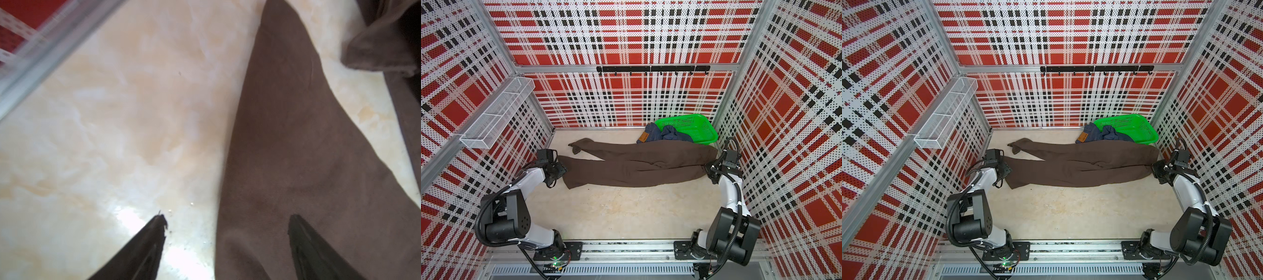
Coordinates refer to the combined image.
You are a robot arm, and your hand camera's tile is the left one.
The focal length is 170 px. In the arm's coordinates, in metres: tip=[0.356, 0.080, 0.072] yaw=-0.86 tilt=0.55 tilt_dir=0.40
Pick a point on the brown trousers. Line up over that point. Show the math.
Brown trousers: at (294, 150)
Going straight down, the gripper lands at: (213, 190)
Gap right in the image ≈ 0.082 m
Gap up in the image ≈ 0.035 m
Image right, in the arm's axes = (cos(yaw), sin(yaw)) = (cos(-0.86), sin(-0.86)) = (0.652, -0.758)
Image up, in the arm's axes = (-sin(yaw), cos(yaw)) = (0.758, 0.652)
Move = gap right · image right + gap up · image up = 0.082 · (0.652, -0.758) + 0.035 · (0.758, 0.652) = (0.080, -0.039) m
Target = tip + move = (0.356, 0.080) + (0.080, -0.039) = (0.436, 0.041) m
Length of the move = √(0.080² + (-0.039)²) = 0.089 m
Lined up before moving (within 0.02 m)? 0.089 ≥ 0.02, so no
